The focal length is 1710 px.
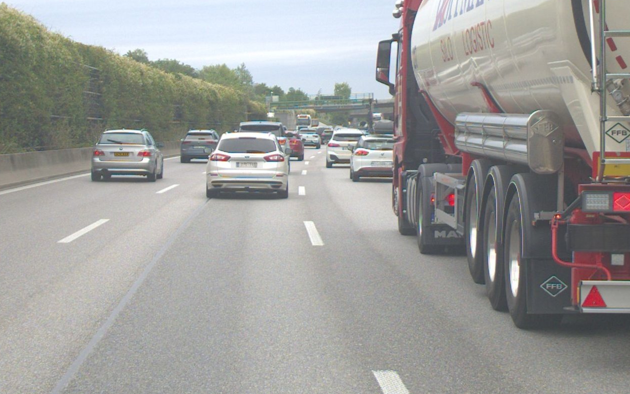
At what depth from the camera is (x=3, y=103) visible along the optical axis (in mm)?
44123

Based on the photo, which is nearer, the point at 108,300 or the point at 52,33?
the point at 108,300

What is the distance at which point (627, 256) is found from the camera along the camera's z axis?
33.6 feet

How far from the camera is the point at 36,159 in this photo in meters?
46.0

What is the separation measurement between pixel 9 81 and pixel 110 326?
33.1m

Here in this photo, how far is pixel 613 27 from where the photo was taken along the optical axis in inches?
404

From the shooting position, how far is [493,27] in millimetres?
15176

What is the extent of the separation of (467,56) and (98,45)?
163 ft

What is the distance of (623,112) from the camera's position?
10676 mm

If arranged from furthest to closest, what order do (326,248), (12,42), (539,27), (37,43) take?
1. (37,43)
2. (12,42)
3. (326,248)
4. (539,27)

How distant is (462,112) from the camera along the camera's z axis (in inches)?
812

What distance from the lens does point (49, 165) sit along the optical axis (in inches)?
1902

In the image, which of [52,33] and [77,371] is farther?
[52,33]

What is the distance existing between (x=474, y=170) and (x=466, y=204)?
1.70 m

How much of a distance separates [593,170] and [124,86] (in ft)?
199

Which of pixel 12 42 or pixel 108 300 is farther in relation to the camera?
pixel 12 42

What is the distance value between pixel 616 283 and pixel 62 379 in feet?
11.0

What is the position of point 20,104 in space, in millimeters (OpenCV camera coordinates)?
(-8021, -2507, 46244)

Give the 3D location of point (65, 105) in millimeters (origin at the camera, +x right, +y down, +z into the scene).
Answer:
(-7895, -2881, 53708)

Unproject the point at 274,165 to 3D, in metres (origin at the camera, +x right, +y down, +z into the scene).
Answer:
(-0.86, -0.66, 36.12)

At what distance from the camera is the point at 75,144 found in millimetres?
55439

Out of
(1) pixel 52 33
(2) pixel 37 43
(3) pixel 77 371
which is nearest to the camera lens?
(3) pixel 77 371

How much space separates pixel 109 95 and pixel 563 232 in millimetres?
56863
